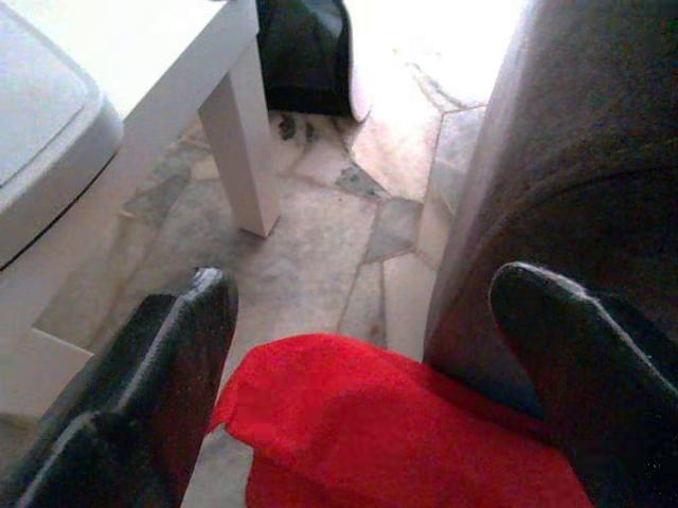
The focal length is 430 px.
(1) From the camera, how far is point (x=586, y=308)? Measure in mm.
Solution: 73 millimetres
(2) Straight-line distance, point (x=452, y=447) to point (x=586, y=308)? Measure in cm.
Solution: 16 centimetres
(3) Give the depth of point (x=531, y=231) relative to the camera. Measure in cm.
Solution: 13 centimetres
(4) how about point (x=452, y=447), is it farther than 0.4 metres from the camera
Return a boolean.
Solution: false
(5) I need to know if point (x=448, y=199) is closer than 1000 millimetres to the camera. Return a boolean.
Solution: true
